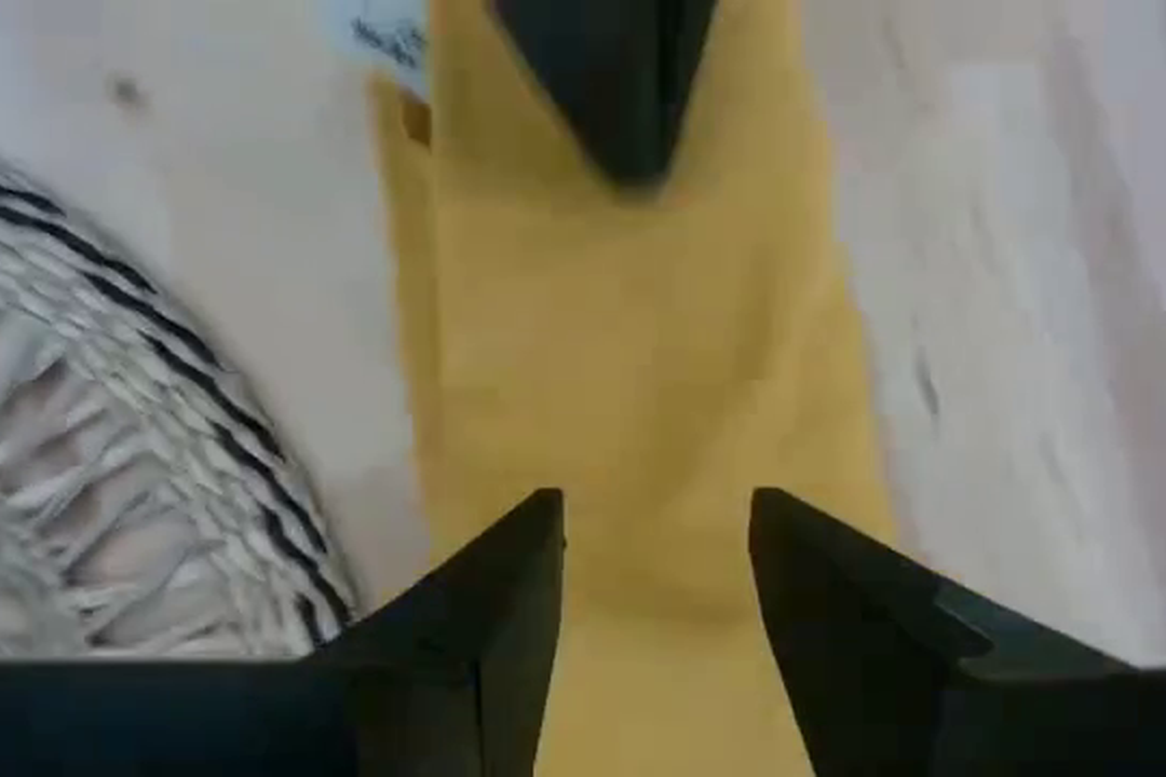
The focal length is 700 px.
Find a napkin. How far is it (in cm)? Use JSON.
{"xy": [629, 370], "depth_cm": 18.7}
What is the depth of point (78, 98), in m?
0.187
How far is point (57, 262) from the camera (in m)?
0.179
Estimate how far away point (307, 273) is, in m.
0.186
